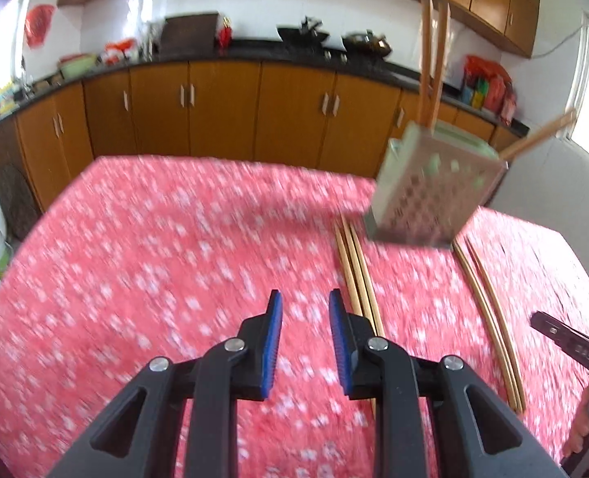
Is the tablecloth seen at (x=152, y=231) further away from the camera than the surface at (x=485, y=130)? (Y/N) N.
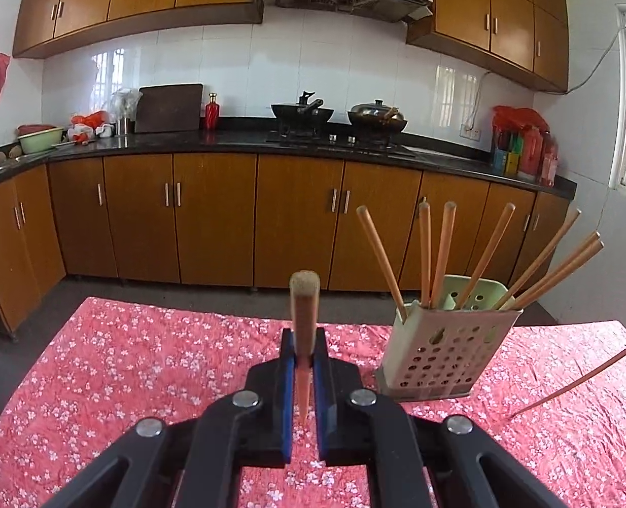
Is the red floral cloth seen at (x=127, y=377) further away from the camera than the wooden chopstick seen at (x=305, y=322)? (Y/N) Y.
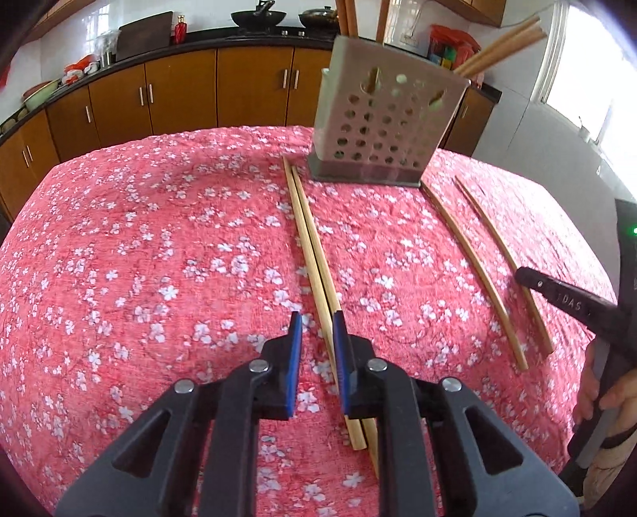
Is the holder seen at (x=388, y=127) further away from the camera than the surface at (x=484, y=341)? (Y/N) Y.
